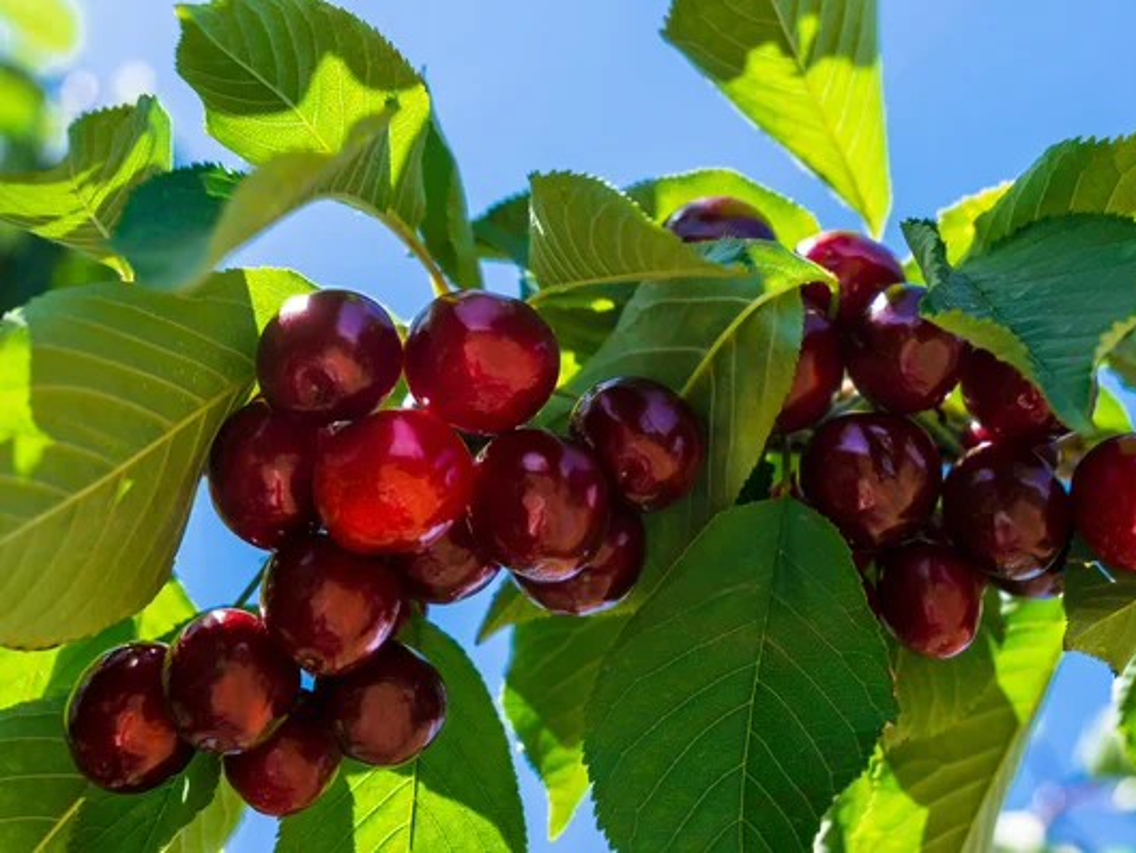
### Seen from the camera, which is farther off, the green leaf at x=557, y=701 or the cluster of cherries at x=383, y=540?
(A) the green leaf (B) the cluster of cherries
(A)

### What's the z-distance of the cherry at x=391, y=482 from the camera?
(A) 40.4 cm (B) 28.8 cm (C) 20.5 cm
(B)

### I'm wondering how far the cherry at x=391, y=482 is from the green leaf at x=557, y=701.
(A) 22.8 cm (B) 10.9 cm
(B)

